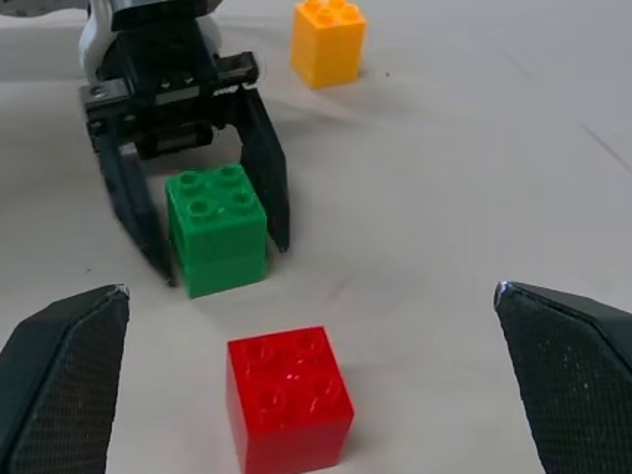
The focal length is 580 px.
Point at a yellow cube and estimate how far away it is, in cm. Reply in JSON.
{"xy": [327, 39], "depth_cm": 32.0}
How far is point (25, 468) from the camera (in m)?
0.060
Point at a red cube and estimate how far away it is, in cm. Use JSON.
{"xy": [292, 402], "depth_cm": 16.8}
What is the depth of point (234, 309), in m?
0.232
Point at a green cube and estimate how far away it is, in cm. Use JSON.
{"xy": [217, 230], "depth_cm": 21.7}
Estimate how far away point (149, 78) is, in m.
0.233
